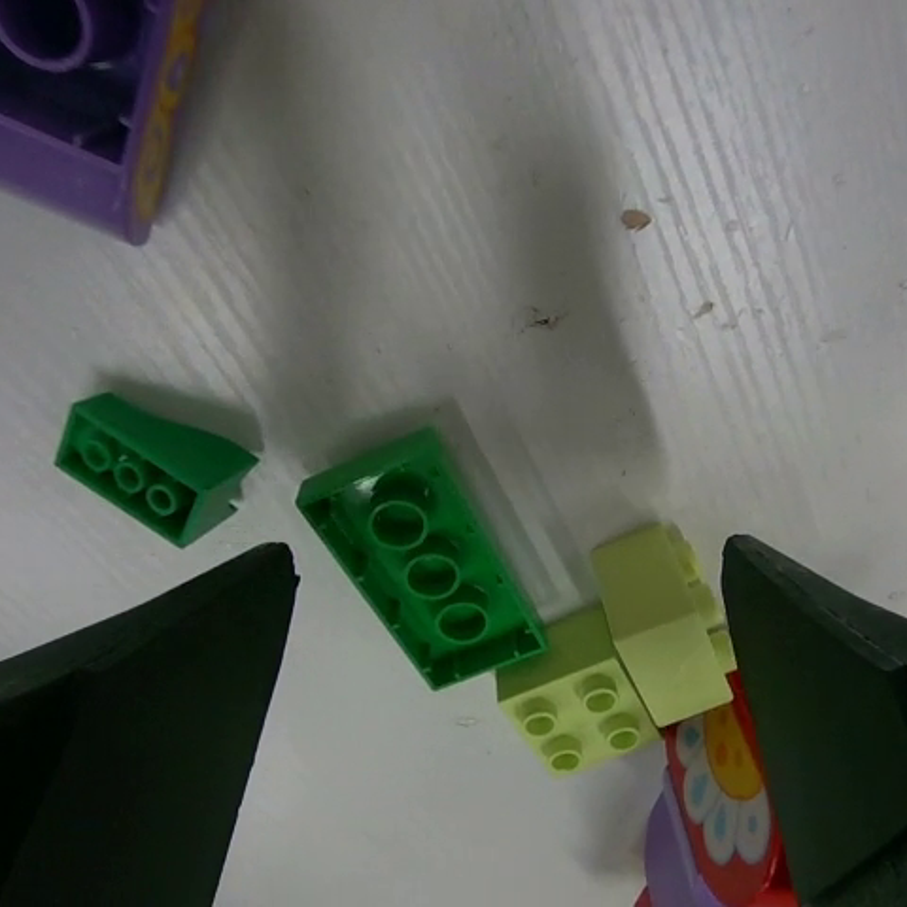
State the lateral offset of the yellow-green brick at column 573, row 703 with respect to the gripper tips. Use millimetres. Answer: Right by 15 millimetres
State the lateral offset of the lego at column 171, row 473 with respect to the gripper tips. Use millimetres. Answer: Left by 65 millimetres
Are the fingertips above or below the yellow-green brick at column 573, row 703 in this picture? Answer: Above
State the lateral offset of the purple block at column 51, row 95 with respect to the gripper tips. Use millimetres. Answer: Left by 66 millimetres
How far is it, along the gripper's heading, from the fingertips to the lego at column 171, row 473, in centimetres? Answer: Roughly 0.9 centimetres
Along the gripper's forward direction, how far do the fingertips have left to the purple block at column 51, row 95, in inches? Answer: Roughly 1.2 inches
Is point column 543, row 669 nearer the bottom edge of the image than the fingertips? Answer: Yes
